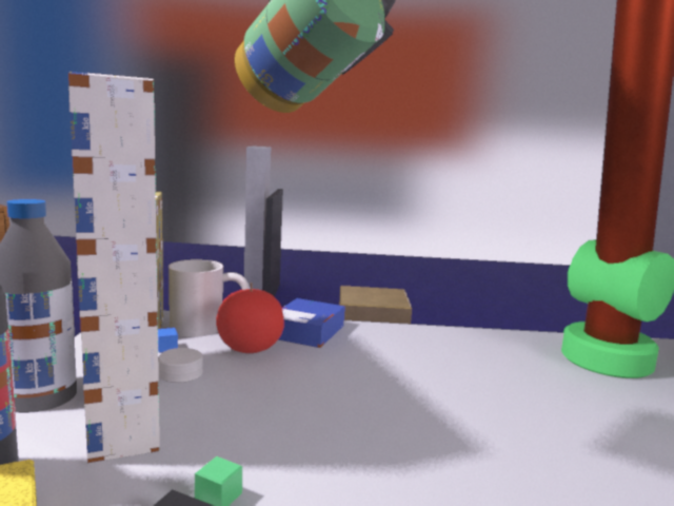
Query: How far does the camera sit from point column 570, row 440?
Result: 49 cm
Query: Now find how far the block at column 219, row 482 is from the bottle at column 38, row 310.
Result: 23 cm
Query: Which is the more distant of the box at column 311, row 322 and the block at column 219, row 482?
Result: The box
